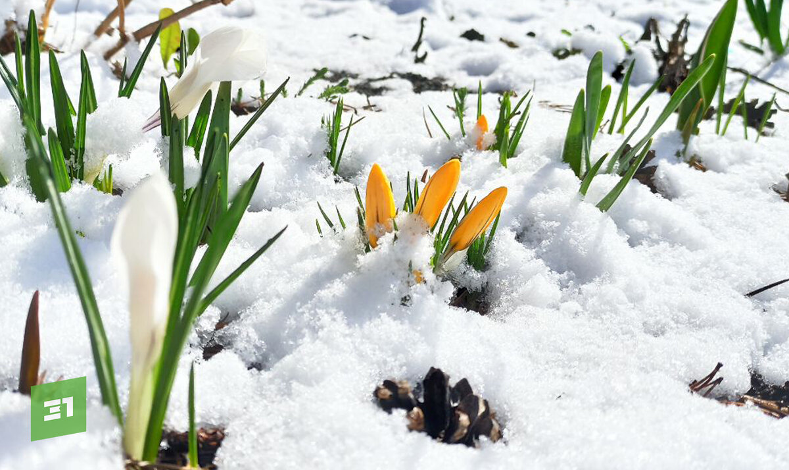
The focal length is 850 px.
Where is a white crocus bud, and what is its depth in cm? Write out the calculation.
Location: (145, 291)
Endpoints: (138, 457), (157, 172)
Span in the image = √((157 - 138)² + (457 - 172)²) = 286 px
True span ≈ 9.1 cm
Distance from the camera = focal length × true span / span in the image = 850 × 9.1 / 286 = 27.0 cm
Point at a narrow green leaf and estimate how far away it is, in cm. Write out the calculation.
Location: (78, 274)
Endpoints: (26, 115), (121, 421)
Span in the image = √((121 - 26)² + (421 - 115)²) = 320 px
True span ≈ 11.4 cm
Distance from the camera = focal length × true span / span in the image = 850 × 11.4 / 320 = 30.3 cm
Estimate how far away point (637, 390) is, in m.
0.423
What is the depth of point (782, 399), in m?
0.445
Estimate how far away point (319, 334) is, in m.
0.431
